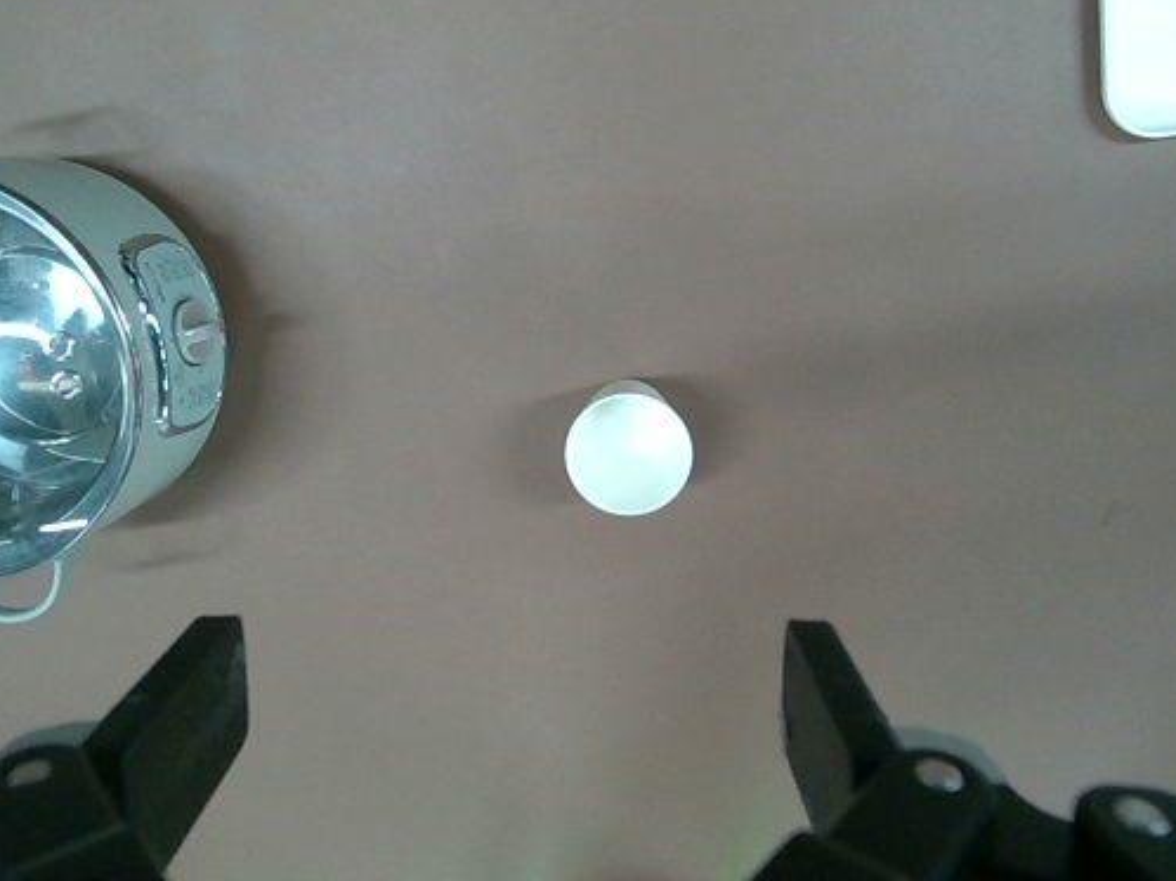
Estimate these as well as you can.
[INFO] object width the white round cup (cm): 8
